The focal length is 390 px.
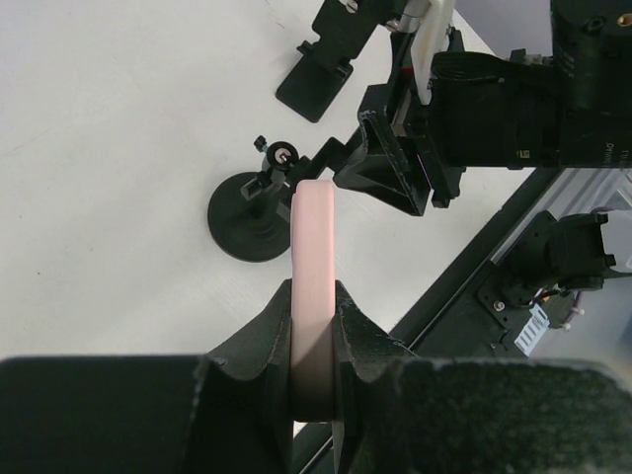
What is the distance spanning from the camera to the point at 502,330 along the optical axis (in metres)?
0.53

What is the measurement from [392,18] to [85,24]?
1.547 ft

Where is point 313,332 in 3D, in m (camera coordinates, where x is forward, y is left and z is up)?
(0.105, 0.001, -0.024)

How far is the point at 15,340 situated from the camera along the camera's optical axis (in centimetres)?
38.2

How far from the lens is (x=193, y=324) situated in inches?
16.94

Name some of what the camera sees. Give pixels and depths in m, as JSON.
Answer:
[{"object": "black plate", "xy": [316, 74], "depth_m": 0.536}, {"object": "pink-cased phone", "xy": [314, 247], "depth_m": 0.114}, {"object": "stand", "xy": [252, 212], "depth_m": 0.455}]

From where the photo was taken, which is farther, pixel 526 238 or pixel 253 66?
pixel 526 238

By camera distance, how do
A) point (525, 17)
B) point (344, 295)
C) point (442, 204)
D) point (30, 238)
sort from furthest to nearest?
point (525, 17), point (30, 238), point (442, 204), point (344, 295)

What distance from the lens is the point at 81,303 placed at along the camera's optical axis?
0.40m

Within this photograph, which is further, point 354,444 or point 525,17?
point 525,17

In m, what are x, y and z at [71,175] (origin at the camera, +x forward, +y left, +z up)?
(0.429, 0.276, 0.076)

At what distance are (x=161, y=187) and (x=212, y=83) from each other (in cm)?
15.6

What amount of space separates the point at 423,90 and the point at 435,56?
0.02m

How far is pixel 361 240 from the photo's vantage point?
50.9 cm

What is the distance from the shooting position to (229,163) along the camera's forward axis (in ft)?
1.58

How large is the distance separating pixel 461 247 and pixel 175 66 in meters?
0.45

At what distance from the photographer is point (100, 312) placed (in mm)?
407

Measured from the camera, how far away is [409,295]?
51.0cm
